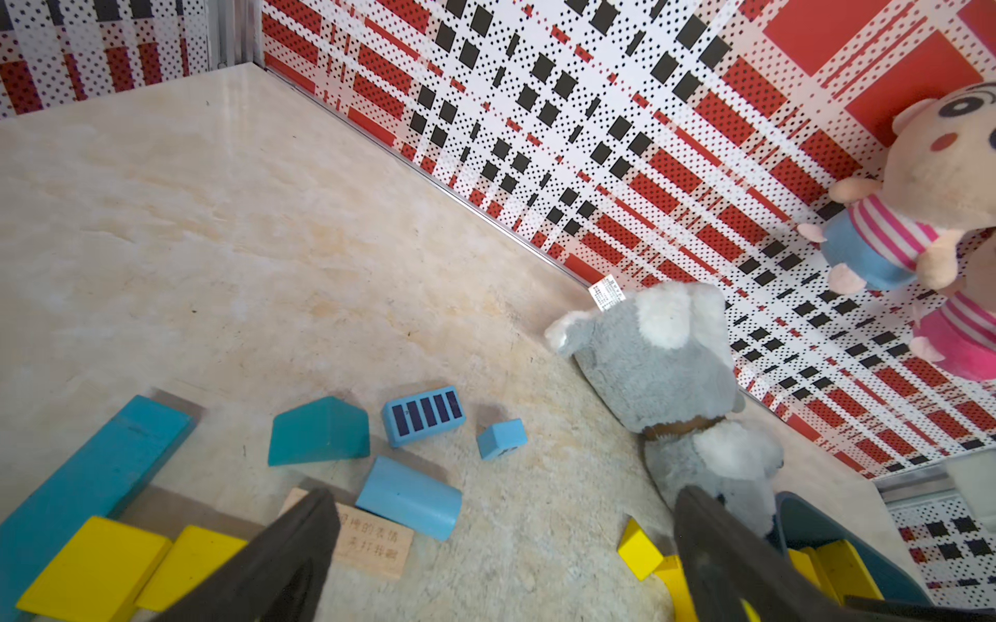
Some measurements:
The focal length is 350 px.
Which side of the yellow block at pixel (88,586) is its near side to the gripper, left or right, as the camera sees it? right
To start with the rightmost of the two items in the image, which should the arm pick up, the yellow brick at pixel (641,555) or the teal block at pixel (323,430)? the yellow brick
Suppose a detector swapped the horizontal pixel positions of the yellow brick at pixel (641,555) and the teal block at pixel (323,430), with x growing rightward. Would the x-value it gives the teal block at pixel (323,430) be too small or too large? too large
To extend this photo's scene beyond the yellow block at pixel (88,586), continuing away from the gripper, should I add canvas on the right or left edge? left
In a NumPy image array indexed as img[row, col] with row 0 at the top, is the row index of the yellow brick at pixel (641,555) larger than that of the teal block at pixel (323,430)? yes
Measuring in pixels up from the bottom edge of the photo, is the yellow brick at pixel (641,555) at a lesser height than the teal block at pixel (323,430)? yes
